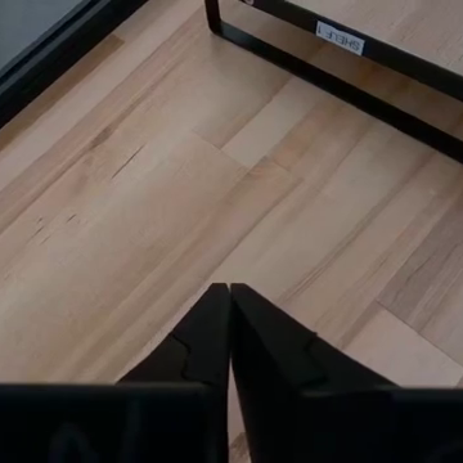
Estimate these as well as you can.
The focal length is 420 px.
With a tolerance of 50 millimeters, is the gripper pointed at the black base bar seen at (398, 116)?
Answer:
nope
how far forward along the gripper's pointing direction is the black base bar seen at (398, 116) relative to the finger tips
In millimetres, please. No need to be exact.
Answer:
146 millimeters
